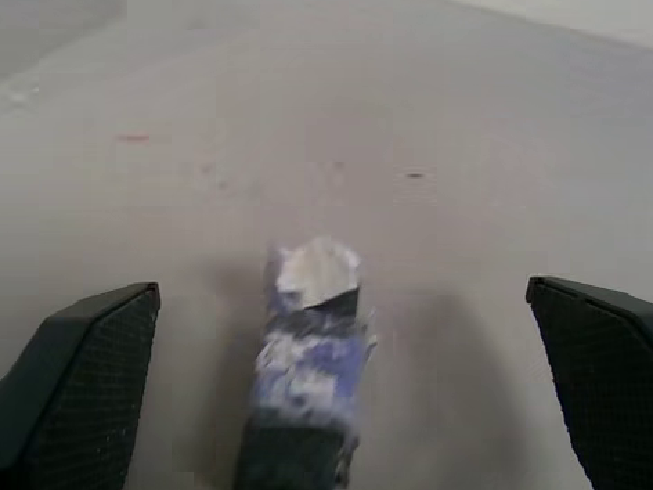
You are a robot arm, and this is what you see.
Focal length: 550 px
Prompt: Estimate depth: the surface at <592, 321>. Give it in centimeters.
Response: approximately 8.2cm

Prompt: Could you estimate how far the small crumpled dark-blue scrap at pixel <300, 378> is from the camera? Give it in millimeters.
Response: approximately 84mm

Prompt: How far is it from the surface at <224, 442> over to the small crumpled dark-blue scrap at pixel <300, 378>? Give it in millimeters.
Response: approximately 20mm

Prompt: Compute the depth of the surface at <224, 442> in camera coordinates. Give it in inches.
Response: approximately 3.6in

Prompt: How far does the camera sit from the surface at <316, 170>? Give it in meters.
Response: approximately 0.151m

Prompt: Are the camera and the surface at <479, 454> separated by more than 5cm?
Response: yep

